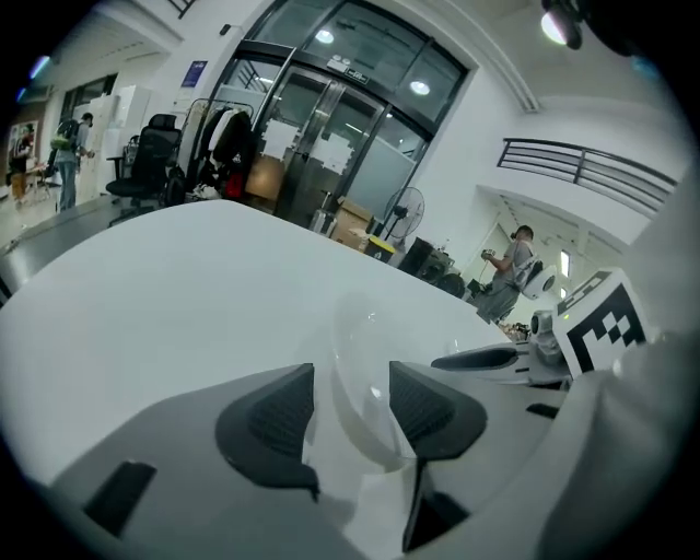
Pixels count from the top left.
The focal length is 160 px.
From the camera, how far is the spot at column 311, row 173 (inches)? 88.2 inches from the camera.
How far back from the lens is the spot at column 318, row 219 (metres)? I'd say 1.956 metres.
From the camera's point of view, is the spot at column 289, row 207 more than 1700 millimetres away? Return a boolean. true
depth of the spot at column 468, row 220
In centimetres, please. Estimated at 277.1 centimetres.
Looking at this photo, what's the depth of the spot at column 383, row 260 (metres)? That's 2.230 metres.
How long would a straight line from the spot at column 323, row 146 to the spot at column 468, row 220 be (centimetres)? Just about 298.0 centimetres.
